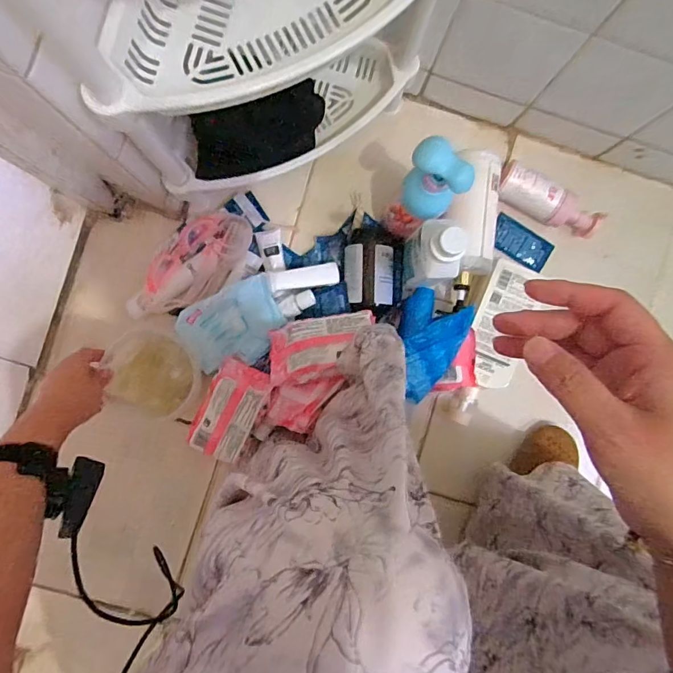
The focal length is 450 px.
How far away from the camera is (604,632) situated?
1.178 feet

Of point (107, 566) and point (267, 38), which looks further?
point (107, 566)

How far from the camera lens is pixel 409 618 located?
0.207 metres

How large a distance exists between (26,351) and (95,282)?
147 millimetres

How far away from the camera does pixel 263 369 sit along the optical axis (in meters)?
0.685

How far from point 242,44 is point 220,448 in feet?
1.674

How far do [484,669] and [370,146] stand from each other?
0.715m

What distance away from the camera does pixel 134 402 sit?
0.668 m

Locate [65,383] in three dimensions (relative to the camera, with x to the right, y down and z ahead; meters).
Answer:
(-0.283, 0.049, 0.475)

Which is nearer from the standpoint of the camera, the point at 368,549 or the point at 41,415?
the point at 368,549

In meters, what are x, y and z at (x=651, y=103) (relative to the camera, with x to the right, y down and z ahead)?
(0.419, -0.309, 0.605)

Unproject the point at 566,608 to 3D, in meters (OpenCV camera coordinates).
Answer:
(0.203, 0.241, 0.403)

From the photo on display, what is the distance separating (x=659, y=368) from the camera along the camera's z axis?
21.9 cm

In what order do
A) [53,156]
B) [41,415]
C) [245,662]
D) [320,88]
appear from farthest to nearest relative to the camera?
[320,88] > [53,156] > [41,415] > [245,662]

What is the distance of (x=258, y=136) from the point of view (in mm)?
618

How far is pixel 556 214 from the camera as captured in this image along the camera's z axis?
716 millimetres

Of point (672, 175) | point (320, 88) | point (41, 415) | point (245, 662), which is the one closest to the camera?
point (245, 662)

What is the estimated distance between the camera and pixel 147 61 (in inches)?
17.34

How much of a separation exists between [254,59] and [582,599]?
0.587 metres

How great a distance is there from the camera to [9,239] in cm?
70.6

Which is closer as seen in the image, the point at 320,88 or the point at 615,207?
the point at 320,88

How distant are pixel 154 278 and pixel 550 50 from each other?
2.039ft

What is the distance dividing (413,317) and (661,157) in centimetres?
47.5
